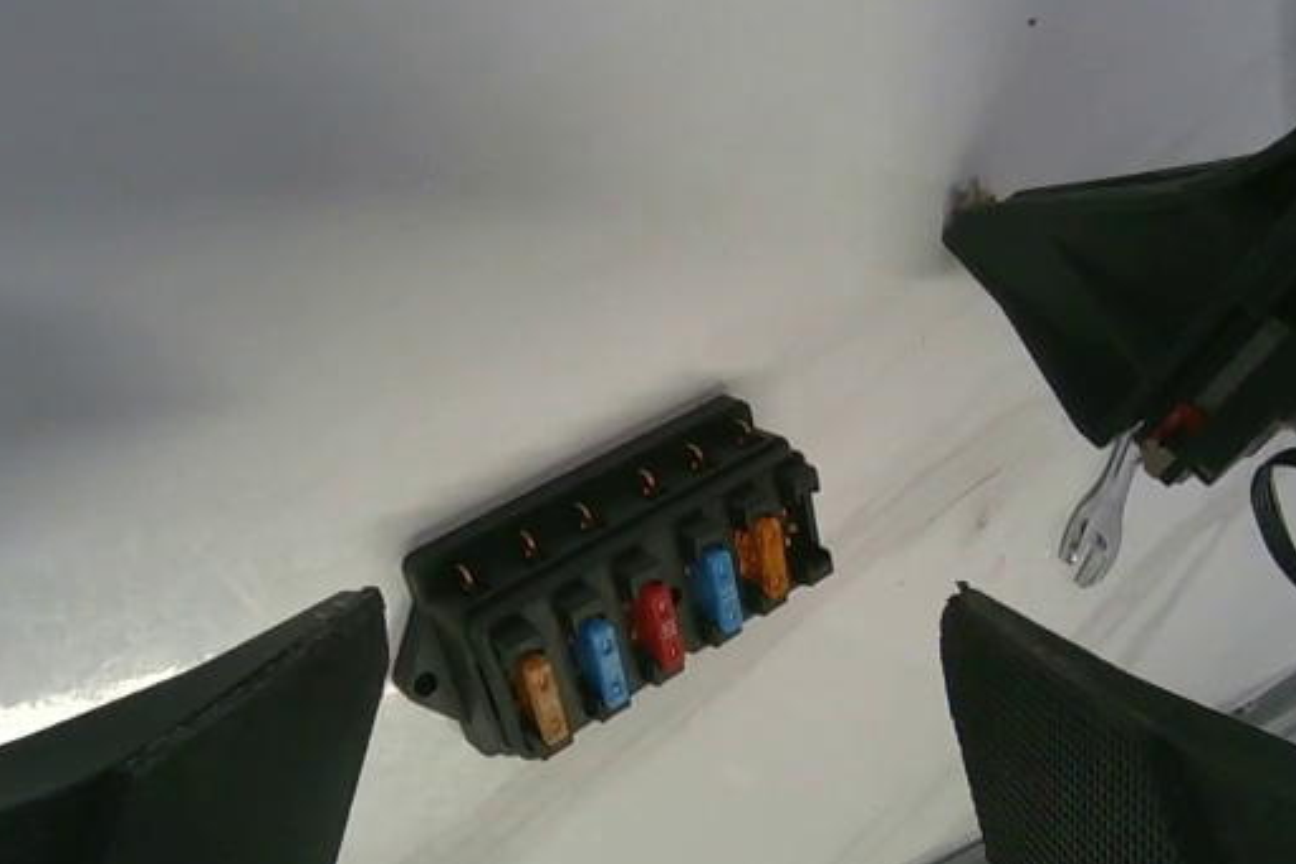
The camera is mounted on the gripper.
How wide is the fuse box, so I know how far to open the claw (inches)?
2.0
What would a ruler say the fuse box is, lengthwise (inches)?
4.1
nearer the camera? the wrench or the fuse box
fuse box
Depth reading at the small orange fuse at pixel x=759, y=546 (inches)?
8.8
